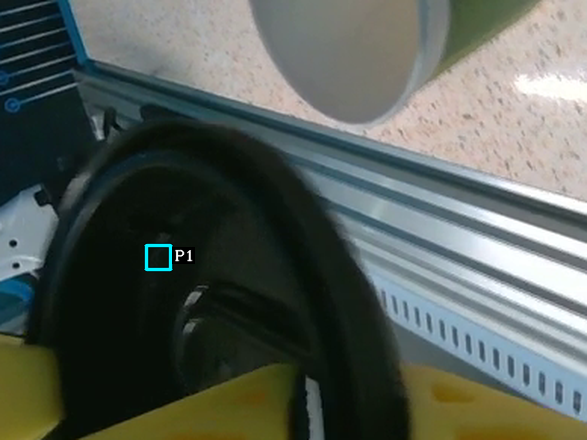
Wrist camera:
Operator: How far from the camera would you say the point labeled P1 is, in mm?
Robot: 130 millimetres
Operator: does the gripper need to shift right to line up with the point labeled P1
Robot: no
